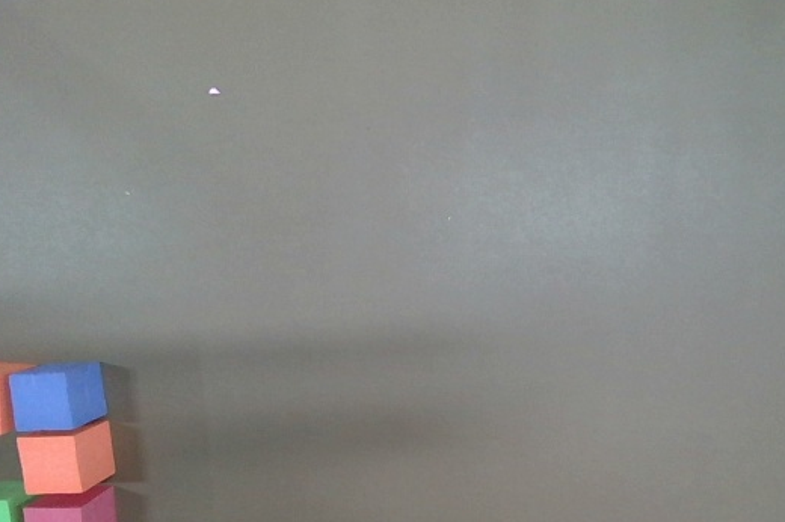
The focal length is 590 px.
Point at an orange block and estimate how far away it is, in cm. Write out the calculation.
Location: (67, 462)
Edges: (63, 433), (74, 492)
Size in pixels = √((74 - 63)² + (492 - 433)²) = 60 px
Physical size ≈ 6.3 cm
Distance from the camera = focal length · physical size / size in pixels = 590 · 6.3 / 60 = 62.0 cm
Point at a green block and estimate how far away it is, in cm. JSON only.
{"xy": [3, 500], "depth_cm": 60.1}
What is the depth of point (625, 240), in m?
0.616
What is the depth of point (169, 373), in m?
0.641
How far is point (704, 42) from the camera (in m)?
0.586
